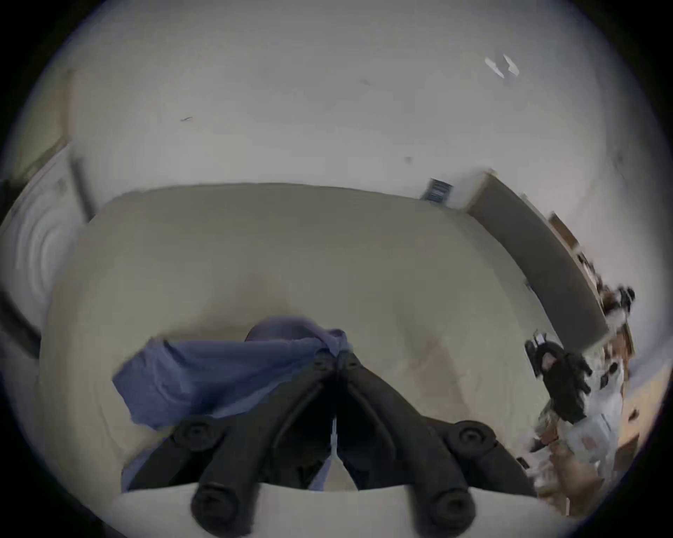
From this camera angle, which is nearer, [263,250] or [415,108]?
[263,250]

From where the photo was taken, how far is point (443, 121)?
2.260 feet

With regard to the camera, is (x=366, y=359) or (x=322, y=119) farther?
(x=322, y=119)

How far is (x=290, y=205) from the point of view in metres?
0.651

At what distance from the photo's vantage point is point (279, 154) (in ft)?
2.280

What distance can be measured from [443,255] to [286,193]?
2.072 feet

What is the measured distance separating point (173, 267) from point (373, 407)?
1.705ft

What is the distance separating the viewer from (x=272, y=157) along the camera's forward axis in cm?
69.4

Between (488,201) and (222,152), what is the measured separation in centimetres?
139.5

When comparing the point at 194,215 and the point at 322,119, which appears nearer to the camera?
the point at 194,215

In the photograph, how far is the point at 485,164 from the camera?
922 millimetres

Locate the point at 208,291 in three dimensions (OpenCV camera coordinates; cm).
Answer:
(-27.6, 4.7, 36.7)

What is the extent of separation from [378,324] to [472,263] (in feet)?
1.798

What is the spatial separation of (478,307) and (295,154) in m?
0.884

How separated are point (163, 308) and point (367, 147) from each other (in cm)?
91.4

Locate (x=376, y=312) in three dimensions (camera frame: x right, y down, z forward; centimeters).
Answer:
(9.1, 9.7, 44.2)

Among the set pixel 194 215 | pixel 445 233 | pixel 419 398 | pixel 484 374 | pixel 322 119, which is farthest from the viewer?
pixel 445 233

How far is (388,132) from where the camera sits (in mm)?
718

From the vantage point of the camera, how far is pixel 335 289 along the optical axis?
1.497ft

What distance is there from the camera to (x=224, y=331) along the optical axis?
32.6 centimetres

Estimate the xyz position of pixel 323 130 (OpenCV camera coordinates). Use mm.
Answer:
(-52, -552, 663)

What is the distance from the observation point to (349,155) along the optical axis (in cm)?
77.4

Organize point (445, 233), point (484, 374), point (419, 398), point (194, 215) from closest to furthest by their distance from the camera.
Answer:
point (419, 398) → point (484, 374) → point (194, 215) → point (445, 233)
